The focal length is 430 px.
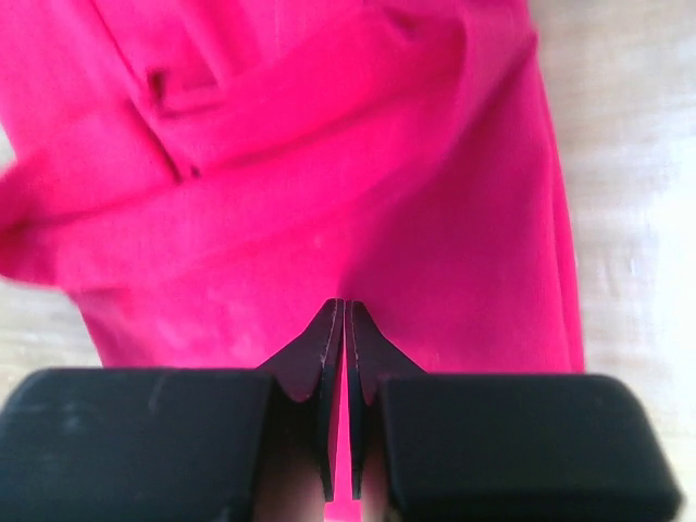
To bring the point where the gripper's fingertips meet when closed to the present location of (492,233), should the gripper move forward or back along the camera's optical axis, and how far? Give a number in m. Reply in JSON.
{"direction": "back", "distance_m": 0.018}

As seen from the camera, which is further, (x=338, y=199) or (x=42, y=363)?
(x=42, y=363)

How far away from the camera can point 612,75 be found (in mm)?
111

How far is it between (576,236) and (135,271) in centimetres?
17.3

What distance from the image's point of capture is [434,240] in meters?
0.139

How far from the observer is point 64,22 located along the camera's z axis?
0.528 feet

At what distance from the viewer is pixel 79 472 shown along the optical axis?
0.030 m

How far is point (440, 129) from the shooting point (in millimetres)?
129

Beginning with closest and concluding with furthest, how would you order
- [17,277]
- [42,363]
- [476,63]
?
[476,63]
[17,277]
[42,363]

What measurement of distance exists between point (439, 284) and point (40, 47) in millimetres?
181

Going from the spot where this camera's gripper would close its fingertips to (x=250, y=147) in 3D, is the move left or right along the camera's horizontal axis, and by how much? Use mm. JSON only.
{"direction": "left", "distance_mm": 32}

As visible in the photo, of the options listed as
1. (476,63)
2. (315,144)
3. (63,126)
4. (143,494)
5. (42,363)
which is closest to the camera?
(143,494)

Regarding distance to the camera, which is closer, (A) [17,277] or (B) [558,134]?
(B) [558,134]

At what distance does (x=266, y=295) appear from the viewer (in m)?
0.172

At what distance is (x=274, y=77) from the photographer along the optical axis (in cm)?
13.6

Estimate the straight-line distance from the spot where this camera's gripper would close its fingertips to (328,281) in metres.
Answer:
0.014

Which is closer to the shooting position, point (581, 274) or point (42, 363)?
point (581, 274)

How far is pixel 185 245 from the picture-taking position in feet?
0.559

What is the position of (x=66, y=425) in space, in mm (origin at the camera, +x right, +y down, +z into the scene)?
(-21, 12, 32)

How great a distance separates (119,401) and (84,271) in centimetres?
19.2

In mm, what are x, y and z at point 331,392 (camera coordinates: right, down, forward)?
(-3, 23, 76)

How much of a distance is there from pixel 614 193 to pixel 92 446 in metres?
0.134

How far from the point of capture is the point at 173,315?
19.8 cm

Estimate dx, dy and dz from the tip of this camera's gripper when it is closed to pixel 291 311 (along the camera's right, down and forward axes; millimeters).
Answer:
(-20, 2, 20)

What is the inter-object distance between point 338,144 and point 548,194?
66 millimetres

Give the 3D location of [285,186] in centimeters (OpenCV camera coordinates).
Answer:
(-2.2, -2.6, 14.7)
